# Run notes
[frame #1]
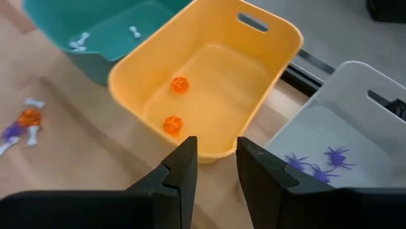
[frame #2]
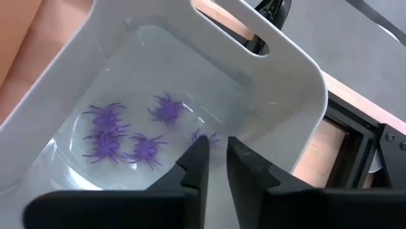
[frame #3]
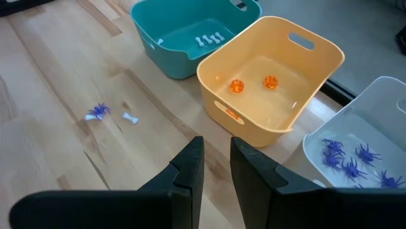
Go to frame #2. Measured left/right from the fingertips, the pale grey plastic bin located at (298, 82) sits five centimetres to the right.
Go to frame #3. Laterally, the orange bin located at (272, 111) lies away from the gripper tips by ten centimetres to the right.
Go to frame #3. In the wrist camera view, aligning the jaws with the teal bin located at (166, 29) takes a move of eight centimetres to the left and seven centimetres up.
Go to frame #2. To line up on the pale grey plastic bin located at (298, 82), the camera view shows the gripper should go up.
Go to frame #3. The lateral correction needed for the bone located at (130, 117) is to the left.
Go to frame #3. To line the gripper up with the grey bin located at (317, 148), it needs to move sixteen centimetres to the right.
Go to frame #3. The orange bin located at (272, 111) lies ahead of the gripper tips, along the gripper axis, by twenty-one centimetres.
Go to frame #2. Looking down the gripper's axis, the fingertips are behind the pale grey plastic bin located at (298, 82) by three centimetres.
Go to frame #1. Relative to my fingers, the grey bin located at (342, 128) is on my right.
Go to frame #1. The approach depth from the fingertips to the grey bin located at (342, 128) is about fifteen centimetres.
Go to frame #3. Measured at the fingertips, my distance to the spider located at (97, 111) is twenty-seven centimetres.
